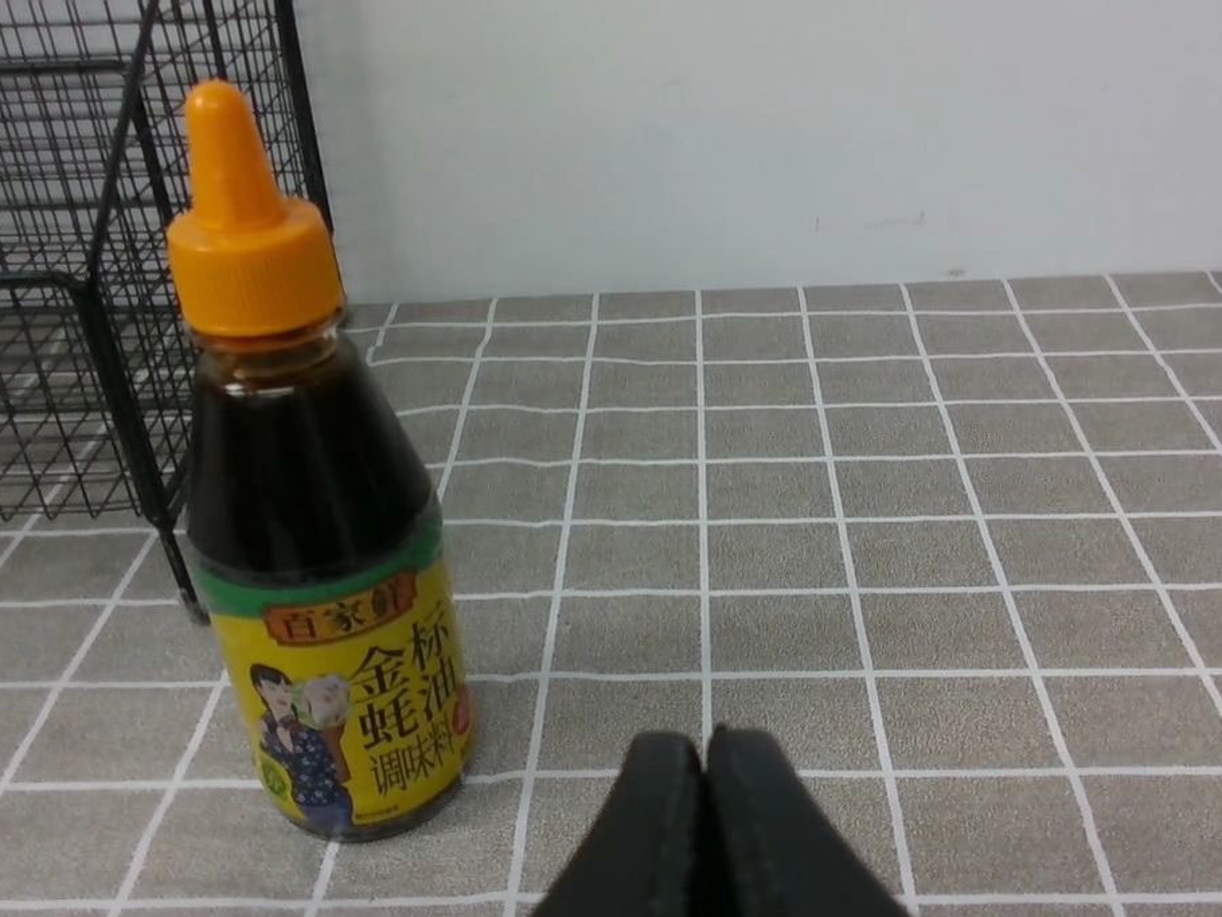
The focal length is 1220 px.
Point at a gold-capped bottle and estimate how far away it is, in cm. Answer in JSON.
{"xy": [317, 549], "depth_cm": 26.7}
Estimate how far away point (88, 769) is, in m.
0.345
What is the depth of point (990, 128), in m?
0.554
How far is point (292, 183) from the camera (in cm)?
54.4
